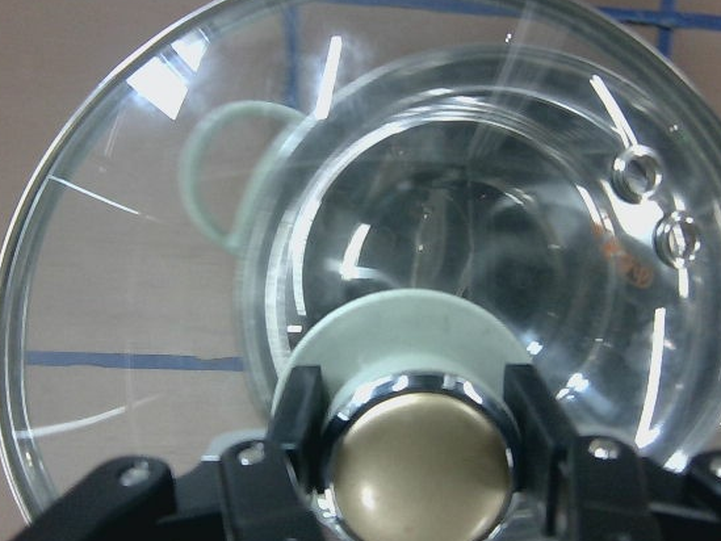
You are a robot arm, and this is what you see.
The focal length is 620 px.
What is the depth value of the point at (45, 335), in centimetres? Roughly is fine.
Roughly 40 centimetres from the viewpoint.
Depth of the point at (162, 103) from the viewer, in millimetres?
Roughly 198 millimetres.
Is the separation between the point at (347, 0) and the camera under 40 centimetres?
Yes.
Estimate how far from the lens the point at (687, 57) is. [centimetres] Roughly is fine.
The camera is 39 centimetres from the point at (687, 57).
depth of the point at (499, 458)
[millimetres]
Roughly 128 millimetres from the viewpoint.
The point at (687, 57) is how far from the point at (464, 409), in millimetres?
It comes to 367 millimetres.
